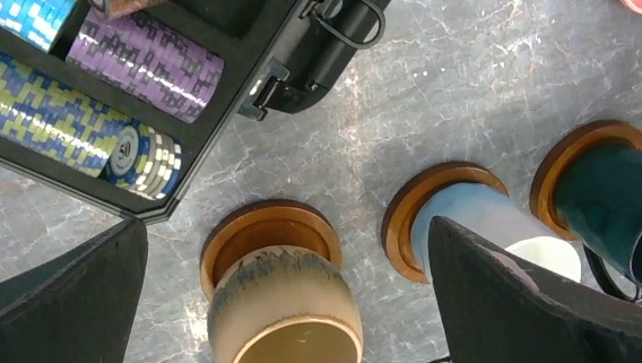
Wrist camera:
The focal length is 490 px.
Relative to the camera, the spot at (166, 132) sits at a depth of 26 cm.
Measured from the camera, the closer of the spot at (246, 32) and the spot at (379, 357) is the spot at (246, 32).
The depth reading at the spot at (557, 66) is 37 cm.
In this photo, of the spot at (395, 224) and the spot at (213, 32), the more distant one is the spot at (395, 224).
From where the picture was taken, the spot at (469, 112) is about 37 cm away.
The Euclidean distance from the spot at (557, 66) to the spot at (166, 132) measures 29 cm.
